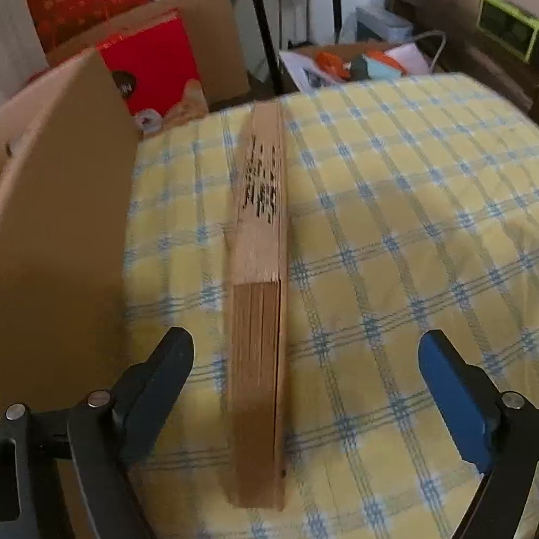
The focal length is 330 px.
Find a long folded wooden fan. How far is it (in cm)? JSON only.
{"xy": [259, 285], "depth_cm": 17.7}
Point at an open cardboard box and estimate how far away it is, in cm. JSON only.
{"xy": [38, 243], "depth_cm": 11.5}
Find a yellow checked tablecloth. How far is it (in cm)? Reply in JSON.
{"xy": [438, 243], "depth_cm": 19.4}
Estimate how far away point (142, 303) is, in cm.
18.6
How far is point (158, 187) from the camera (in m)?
0.242
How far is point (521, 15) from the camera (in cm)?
34.5
